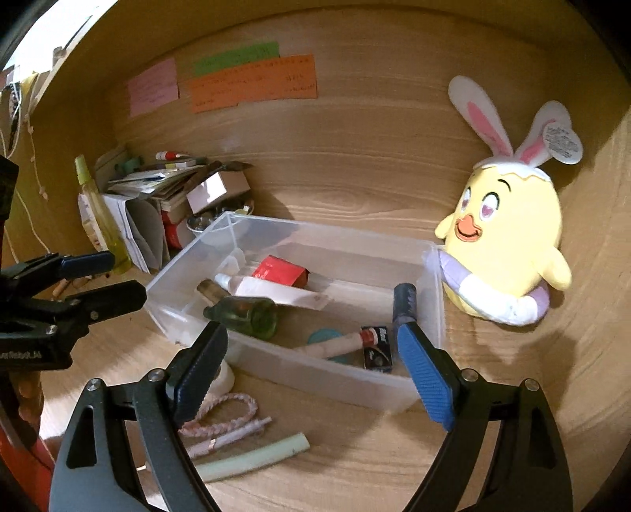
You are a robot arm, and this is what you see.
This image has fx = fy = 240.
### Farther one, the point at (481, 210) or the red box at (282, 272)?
When the point at (481, 210) and the red box at (282, 272) are compared by camera distance, the farther is the red box at (282, 272).

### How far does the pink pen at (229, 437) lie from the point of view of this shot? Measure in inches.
The estimated depth of the pink pen at (229, 437) from the camera is 6.0 inches.

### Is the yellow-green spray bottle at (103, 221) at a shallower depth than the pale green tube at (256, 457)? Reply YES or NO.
NO

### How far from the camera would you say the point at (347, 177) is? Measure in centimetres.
The estimated depth of the point at (347, 177) from the camera is 32.9 centimetres.

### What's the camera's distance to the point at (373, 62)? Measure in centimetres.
Along the camera's viewing axis, the point at (373, 62) is 21.8 centimetres out.

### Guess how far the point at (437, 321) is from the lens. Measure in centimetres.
The camera is separated from the point at (437, 321) by 16.0 centimetres.

